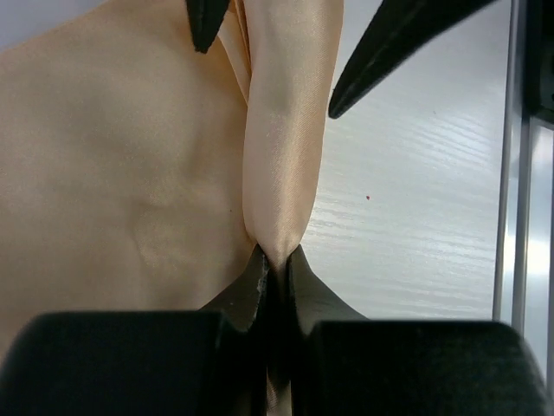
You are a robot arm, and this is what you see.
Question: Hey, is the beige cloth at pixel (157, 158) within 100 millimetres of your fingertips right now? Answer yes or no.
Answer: yes

